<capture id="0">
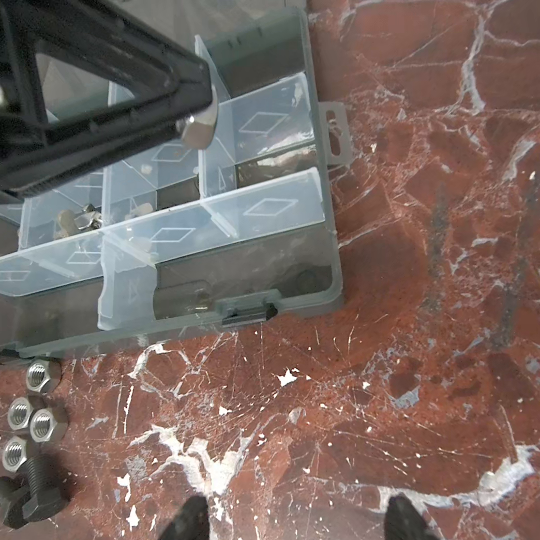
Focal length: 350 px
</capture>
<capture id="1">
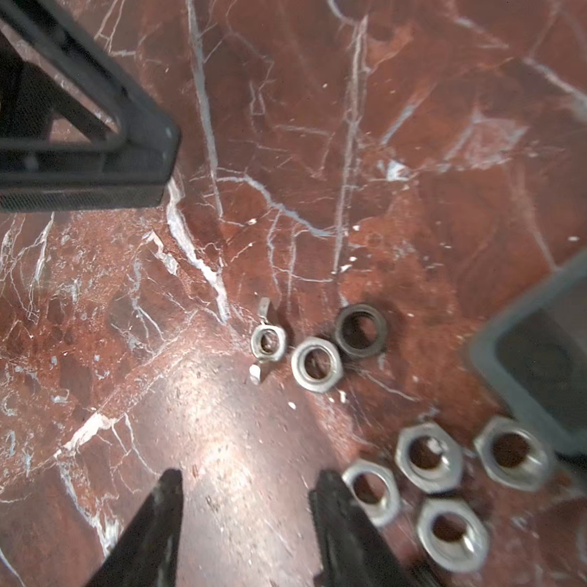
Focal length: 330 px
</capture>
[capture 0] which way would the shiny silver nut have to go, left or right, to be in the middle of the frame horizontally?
Right
